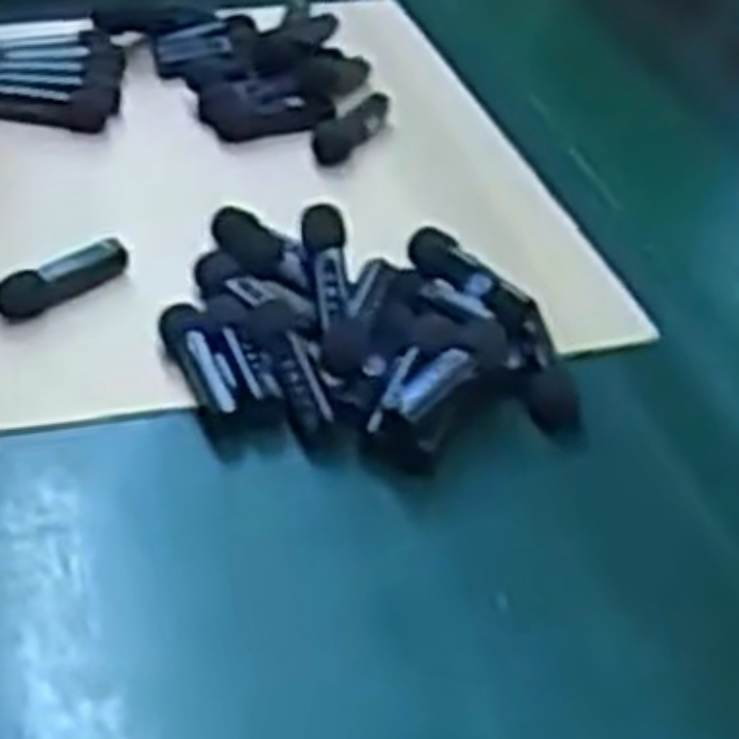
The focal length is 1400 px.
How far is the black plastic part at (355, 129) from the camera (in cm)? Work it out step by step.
Edges: (313, 154), (390, 108)
Real size ~ 4.6 cm
Size in pixels = sqrt((390 - 313)**2 + (154 - 108)**2) = 90 px
Distance from the camera = focal length * real size / size in pixels = 1400 * 4.6 / 90 = 71.6 cm
